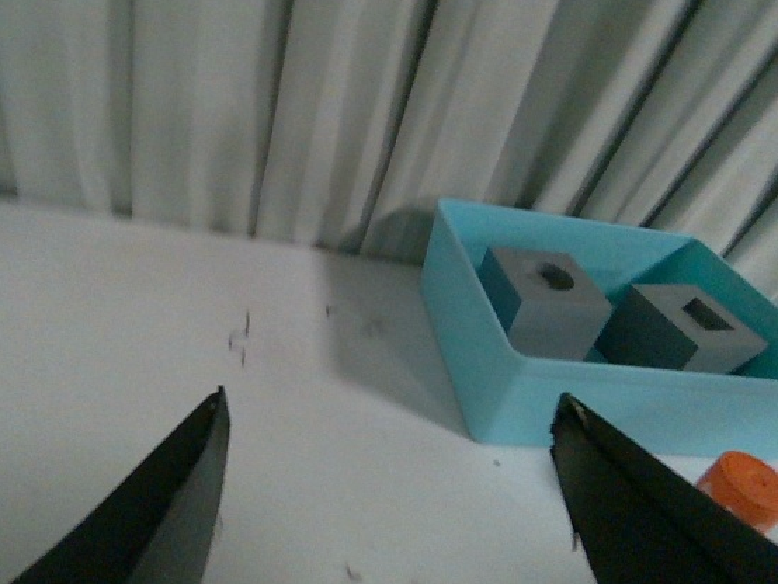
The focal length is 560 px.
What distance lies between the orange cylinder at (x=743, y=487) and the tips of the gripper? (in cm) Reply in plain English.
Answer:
The separation between the fingertips and the orange cylinder at (x=743, y=487) measures 38.6 cm.
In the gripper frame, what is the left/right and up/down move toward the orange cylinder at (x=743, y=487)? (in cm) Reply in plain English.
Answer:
To center the orange cylinder at (x=743, y=487) on the tool axis, the gripper moves 26.2 cm right and 22.9 cm down.
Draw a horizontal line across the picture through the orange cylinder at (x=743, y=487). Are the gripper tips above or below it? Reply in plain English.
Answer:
The gripper tips appear above the orange cylinder at (x=743, y=487) in the picture.
